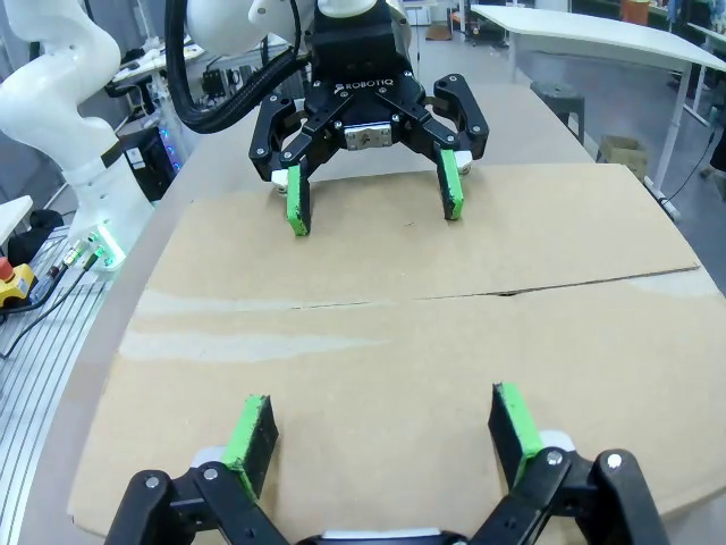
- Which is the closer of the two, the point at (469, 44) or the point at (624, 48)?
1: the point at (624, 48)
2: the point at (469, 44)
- 1: the point at (624, 48)
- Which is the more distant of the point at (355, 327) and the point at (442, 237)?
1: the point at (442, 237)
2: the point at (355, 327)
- 1: the point at (442, 237)
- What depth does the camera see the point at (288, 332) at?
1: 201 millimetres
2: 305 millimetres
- 1: 201 millimetres
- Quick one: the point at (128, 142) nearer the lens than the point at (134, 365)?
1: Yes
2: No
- 2: No
